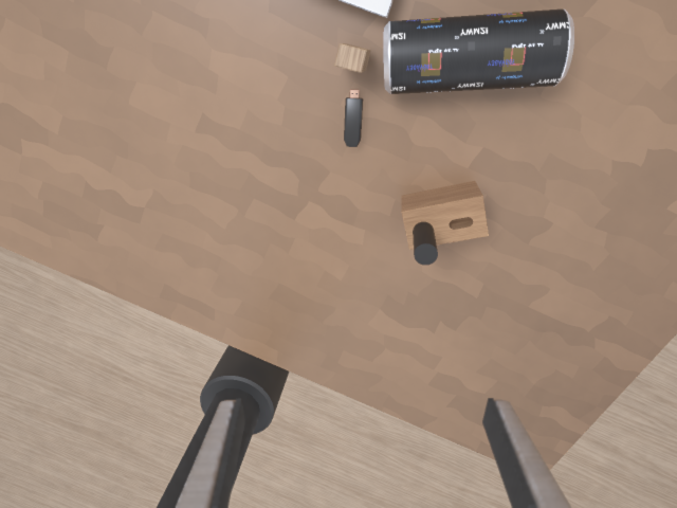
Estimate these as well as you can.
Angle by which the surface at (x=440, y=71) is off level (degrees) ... 23
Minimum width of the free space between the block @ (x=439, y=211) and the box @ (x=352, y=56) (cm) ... 11.5
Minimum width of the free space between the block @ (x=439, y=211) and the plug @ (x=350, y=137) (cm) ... 6.2
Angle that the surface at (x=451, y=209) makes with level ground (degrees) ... 1
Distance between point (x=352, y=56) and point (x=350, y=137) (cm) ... 8.0
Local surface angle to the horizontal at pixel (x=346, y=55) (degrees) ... 0
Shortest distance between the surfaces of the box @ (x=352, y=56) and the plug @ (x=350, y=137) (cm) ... 1.6
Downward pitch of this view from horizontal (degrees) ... 65
